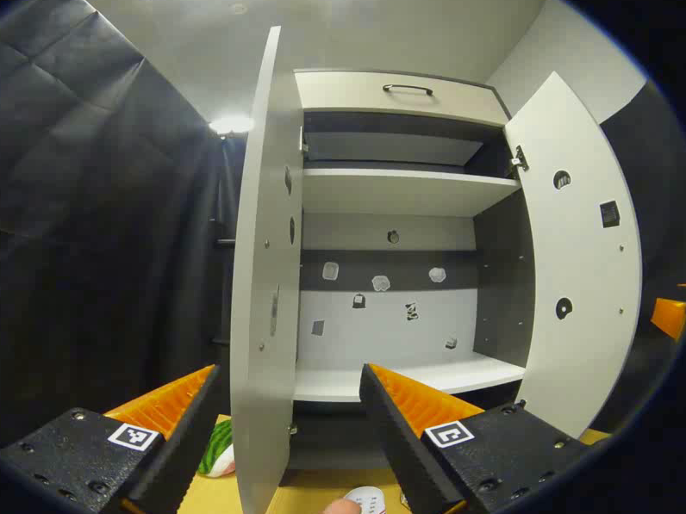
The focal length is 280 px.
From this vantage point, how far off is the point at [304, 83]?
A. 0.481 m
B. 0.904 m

A

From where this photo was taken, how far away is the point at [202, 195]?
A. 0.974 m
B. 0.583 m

A

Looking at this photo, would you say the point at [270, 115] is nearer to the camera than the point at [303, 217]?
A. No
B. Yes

B

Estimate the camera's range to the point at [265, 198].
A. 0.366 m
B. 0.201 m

B

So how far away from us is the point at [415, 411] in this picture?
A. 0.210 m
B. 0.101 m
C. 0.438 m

B

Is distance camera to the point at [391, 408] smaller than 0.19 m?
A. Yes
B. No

A

